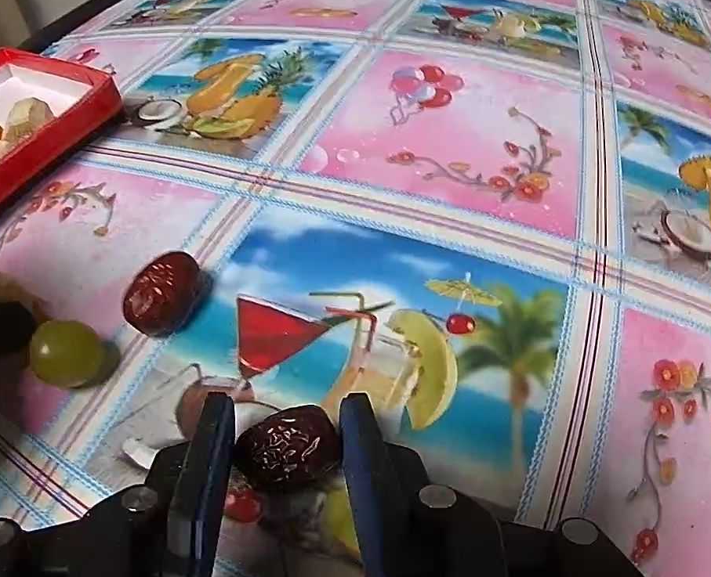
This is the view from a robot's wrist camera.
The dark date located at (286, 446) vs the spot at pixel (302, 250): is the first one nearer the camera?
yes

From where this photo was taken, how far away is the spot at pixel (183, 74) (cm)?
about 28.0 cm

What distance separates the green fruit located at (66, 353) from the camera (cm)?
about 13.4 cm

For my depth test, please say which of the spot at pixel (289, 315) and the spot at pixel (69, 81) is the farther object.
the spot at pixel (69, 81)

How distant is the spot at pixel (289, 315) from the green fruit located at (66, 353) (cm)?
about 7.7 cm

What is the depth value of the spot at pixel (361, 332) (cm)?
about 15.8 cm

